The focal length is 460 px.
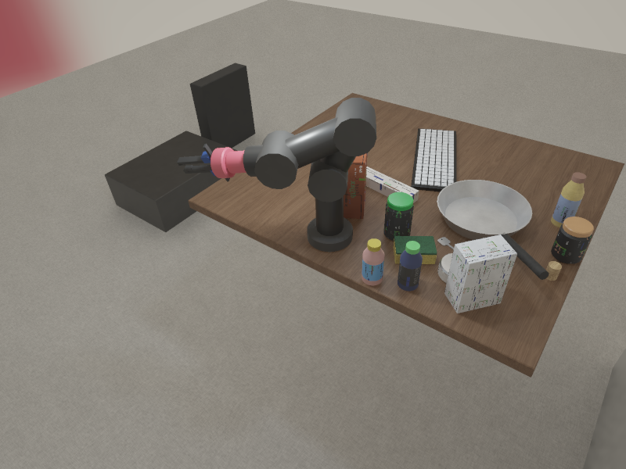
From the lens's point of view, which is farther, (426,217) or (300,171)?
(300,171)

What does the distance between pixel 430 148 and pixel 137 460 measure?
4.938 ft

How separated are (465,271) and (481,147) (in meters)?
0.746

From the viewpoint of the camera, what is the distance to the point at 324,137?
3.187ft

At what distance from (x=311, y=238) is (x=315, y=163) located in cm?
20.8

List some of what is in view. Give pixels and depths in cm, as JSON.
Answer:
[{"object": "sponge", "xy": [425, 248], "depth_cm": 111.2}, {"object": "bottle", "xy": [372, 263], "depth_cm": 103.3}, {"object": "pan", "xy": [487, 214], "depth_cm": 125.6}, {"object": "keyboard", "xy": [434, 159], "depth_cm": 145.2}]

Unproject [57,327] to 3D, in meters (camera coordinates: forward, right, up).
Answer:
(2.150, -1.189, -0.432)

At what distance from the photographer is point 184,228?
266.5 cm

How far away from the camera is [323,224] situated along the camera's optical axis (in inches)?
45.19

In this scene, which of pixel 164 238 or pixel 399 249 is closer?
pixel 399 249

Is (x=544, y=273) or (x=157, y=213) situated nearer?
(x=544, y=273)

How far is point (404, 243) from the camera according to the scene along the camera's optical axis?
44.47 inches

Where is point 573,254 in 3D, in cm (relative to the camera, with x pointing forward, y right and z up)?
(108.0, 61.0, -4.7)

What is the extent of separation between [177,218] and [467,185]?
1.829m

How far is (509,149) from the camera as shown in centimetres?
151.3

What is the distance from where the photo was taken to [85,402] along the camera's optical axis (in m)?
1.849

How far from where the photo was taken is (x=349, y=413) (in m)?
1.770

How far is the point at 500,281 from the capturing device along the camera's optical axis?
972mm
